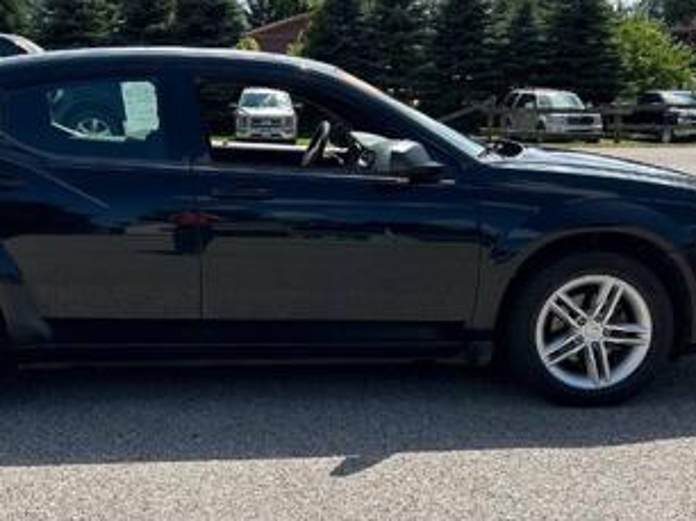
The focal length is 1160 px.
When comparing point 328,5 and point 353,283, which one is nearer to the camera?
point 353,283

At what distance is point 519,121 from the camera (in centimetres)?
2946

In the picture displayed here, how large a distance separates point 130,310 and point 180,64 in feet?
3.70

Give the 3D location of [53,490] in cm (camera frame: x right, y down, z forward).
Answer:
(-106, 83, 411)

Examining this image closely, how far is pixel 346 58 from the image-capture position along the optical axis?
115 feet

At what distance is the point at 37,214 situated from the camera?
16.0 feet

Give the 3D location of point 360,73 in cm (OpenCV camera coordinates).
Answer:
(35, -554, 3483)

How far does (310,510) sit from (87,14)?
30.8m

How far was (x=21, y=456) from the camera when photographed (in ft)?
14.6

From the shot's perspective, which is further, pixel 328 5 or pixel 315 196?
pixel 328 5

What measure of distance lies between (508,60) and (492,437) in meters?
31.6

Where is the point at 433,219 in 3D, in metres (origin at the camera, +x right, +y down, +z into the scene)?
(0.37, -0.18, 5.15)

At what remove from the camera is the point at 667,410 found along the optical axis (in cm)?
535

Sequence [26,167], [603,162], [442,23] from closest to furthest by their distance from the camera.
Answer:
[26,167]
[603,162]
[442,23]

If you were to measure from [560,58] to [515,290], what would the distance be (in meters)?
31.1

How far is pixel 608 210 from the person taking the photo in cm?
529

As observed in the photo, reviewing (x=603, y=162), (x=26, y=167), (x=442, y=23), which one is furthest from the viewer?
(x=442, y=23)

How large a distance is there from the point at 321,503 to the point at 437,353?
1375mm

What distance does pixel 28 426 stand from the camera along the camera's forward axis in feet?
15.8

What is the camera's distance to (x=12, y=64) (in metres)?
5.11

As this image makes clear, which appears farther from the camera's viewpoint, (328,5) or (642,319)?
(328,5)

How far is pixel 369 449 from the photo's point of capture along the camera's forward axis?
15.3ft

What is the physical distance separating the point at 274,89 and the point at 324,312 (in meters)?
1.05
